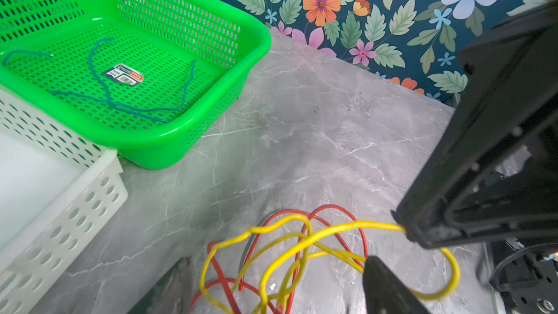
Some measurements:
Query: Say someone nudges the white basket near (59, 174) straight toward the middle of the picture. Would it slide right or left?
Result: right
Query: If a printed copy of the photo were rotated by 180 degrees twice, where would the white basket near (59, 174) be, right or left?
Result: left
